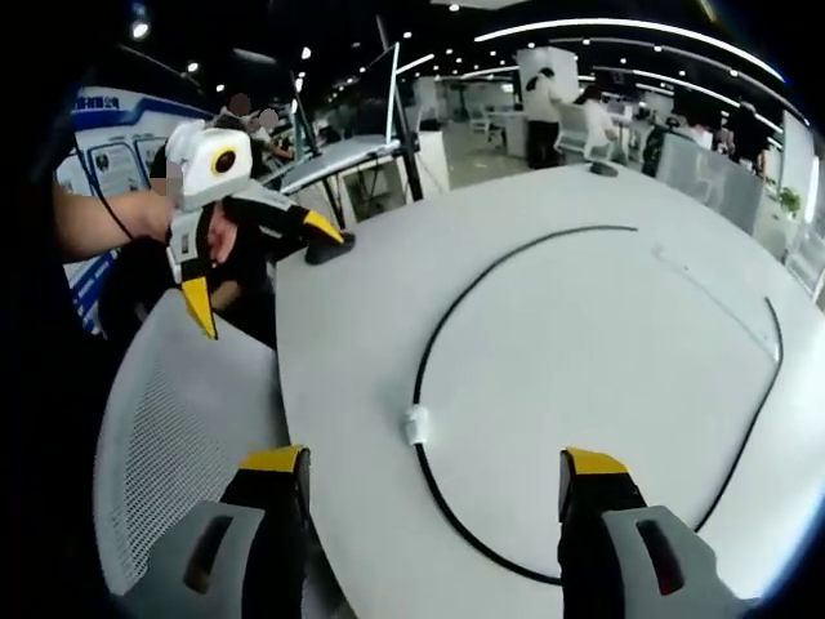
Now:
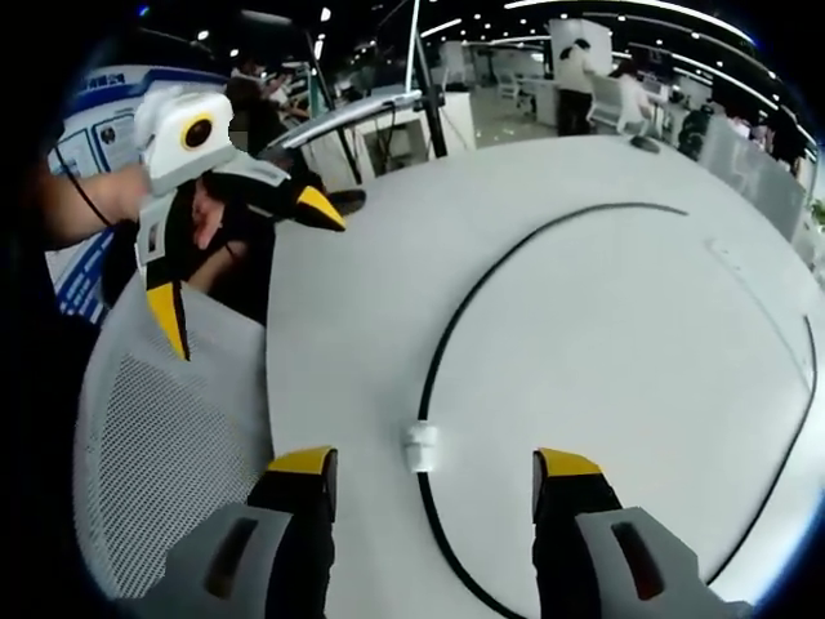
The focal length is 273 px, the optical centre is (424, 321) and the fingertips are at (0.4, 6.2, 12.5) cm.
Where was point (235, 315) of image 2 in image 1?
[246, 336]
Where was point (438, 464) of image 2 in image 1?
[432, 438]
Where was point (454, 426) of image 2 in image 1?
[445, 413]
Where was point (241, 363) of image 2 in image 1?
[256, 381]
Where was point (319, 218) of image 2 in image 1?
[323, 236]
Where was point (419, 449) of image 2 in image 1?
[415, 425]
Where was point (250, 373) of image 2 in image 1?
[264, 394]
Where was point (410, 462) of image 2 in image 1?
[408, 436]
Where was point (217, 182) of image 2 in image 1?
[233, 207]
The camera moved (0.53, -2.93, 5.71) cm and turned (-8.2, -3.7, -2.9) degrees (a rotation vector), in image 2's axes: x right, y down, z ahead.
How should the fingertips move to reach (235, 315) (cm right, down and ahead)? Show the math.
Same point in image 1: (246, 336)
Lens distortion: too large to triangulate
Estimated depth ~ 25.5 cm
Right of the camera ~ -21.5 cm
Down from the camera ~ -0.7 cm
From the fingertips = (right, down, depth) - fingertips = (-21.5, -0.7, 25.5) - (0.4, 6.2, 12.5) = (-21.9, -6.9, 13.0) cm
Between the fingers? no
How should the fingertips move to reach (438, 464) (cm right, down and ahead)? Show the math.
Same point in image 1: (432, 438)
Lens distortion: too large to triangulate
Estimated depth ~ 15.9 cm
Right of the camera ~ 0.9 cm
Down from the camera ~ 9.3 cm
From the fingertips = (right, down, depth) - fingertips = (0.9, 9.3, 15.9) - (0.4, 6.2, 12.5) = (0.5, 3.1, 3.4) cm
Between the fingers? no
